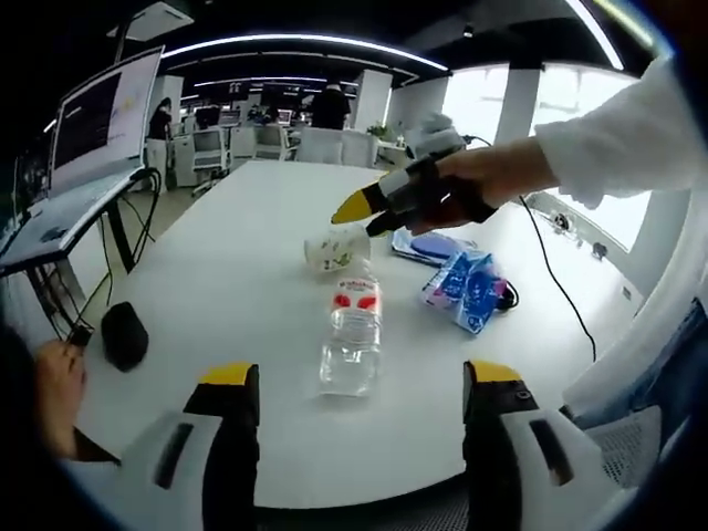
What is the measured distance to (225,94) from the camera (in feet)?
7.56

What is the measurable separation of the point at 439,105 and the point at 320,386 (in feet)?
17.00

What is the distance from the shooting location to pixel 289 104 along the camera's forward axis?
2.71 metres

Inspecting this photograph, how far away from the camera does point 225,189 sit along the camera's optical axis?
597 millimetres

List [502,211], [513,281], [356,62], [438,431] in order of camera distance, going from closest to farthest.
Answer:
1. [438,431]
2. [513,281]
3. [502,211]
4. [356,62]

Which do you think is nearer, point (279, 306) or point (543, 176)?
point (543, 176)

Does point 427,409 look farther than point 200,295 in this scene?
No

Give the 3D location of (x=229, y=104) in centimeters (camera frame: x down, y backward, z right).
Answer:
(-233.0, -241.9, -193.3)

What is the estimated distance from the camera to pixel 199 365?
17.8cm

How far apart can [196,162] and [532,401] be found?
10.681 feet

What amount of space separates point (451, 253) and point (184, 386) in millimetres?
485

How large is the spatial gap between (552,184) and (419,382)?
254mm

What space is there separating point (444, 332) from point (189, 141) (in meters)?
3.41

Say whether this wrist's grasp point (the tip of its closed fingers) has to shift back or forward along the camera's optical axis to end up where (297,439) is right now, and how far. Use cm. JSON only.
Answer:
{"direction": "forward", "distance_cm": 2.3}

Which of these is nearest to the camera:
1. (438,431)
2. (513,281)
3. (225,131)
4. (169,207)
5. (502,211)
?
(438,431)

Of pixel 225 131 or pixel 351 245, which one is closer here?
pixel 351 245

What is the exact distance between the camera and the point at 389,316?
11.50 inches

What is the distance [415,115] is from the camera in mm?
4558

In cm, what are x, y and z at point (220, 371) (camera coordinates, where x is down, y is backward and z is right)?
(5.0, -8.5, -6.5)

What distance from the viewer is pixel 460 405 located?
0.19m

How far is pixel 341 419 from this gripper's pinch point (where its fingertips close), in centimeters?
10.0

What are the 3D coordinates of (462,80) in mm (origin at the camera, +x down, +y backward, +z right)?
(-3413, -3030, 1895)

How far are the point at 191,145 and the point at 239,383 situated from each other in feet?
10.36

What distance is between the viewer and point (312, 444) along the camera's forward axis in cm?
14.7

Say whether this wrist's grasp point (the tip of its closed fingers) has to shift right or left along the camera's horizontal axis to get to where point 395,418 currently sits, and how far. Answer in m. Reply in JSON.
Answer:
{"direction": "right", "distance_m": 0.034}

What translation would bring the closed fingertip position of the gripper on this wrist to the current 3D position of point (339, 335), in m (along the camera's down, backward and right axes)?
(0.015, -0.080, -0.018)

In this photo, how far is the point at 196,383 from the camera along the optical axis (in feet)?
0.53
